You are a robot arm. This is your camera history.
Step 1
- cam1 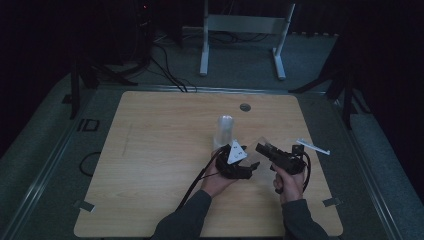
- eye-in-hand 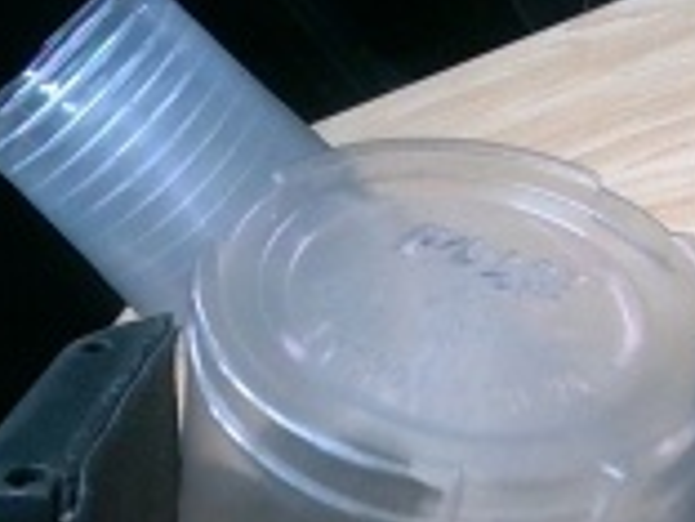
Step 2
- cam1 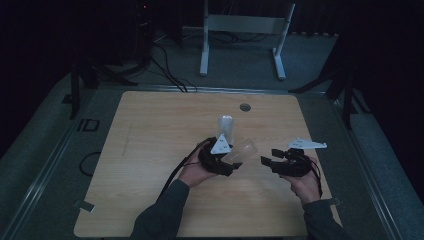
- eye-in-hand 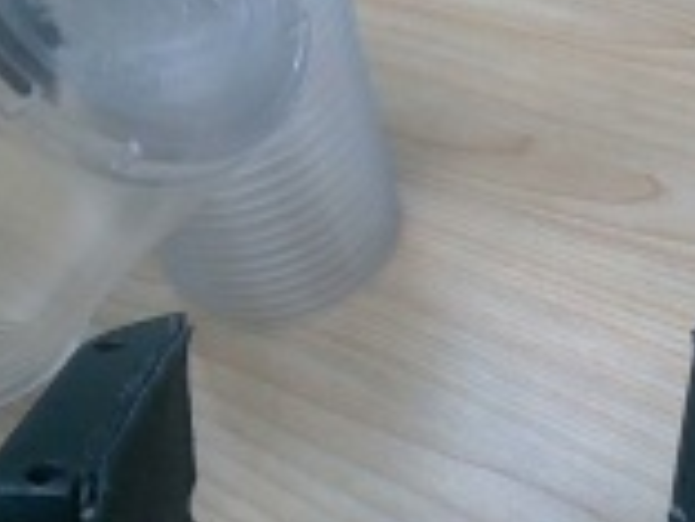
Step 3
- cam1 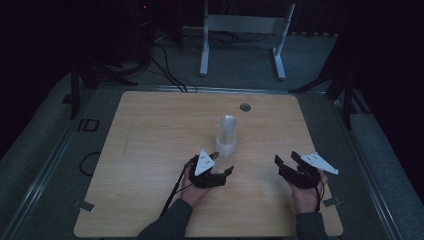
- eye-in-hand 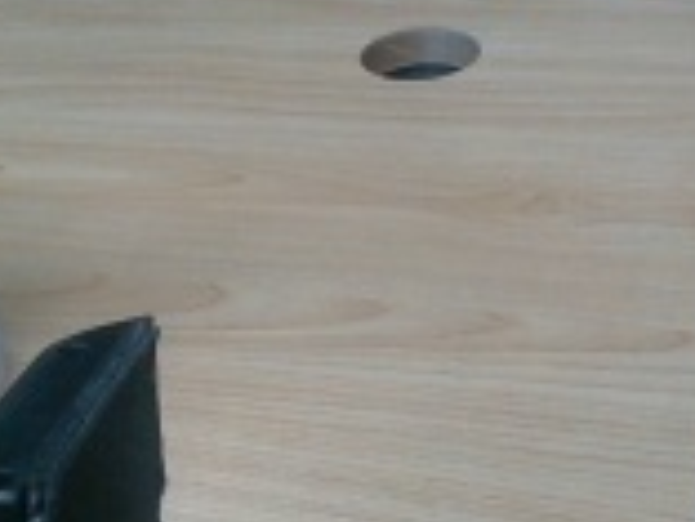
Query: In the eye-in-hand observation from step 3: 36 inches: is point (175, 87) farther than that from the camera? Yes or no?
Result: no
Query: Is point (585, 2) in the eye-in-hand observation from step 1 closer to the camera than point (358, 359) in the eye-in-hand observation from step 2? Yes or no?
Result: no
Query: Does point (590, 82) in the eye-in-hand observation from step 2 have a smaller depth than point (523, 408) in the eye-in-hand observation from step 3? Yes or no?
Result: no
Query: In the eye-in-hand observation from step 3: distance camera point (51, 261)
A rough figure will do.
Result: about 13 inches
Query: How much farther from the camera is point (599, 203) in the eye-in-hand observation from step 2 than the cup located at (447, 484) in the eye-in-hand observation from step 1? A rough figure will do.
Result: 8 inches
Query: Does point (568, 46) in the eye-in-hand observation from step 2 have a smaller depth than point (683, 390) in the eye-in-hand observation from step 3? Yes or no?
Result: no
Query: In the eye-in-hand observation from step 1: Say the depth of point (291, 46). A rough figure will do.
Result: about 63 inches
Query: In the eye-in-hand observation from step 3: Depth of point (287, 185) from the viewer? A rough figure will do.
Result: about 13 inches
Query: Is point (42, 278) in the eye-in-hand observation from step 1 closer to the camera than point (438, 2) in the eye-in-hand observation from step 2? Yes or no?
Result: no
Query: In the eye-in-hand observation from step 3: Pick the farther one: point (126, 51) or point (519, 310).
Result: point (126, 51)
